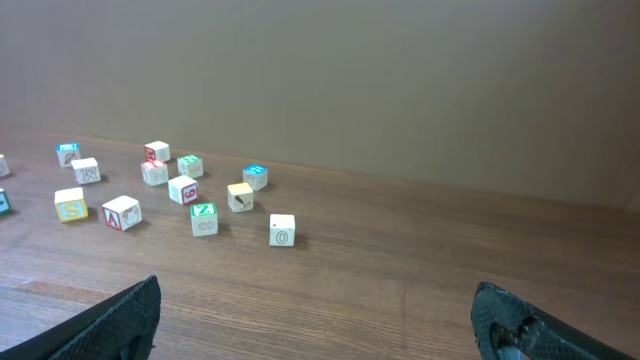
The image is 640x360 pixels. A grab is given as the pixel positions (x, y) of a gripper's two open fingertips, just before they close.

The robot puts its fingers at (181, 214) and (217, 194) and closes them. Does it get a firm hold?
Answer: No

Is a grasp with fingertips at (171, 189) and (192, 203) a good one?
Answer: Yes

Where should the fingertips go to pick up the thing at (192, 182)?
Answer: [[160, 189], [198, 205]]

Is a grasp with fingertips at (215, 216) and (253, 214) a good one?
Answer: No

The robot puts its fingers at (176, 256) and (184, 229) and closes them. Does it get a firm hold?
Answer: No

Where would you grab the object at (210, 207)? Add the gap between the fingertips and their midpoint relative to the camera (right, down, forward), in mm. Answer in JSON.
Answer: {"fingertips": [[183, 227], [225, 223]], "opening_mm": 51, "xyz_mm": [-144, 60, 418]}

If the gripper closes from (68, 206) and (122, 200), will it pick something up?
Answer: No

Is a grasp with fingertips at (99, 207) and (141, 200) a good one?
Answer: No

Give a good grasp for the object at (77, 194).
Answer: [[49, 214], [96, 205]]

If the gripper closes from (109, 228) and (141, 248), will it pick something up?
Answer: No

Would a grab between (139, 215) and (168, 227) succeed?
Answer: No

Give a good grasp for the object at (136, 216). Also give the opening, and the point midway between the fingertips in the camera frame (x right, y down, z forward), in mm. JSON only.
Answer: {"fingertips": [[105, 229], [141, 210]], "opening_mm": 52, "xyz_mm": [-247, 52, 414]}

